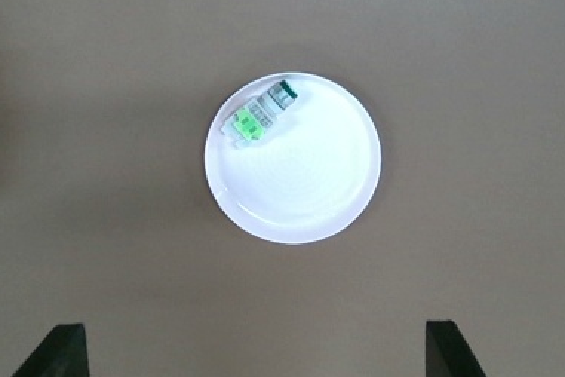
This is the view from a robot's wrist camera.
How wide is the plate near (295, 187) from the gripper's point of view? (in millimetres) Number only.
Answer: 184
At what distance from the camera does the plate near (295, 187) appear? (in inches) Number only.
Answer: 24.4
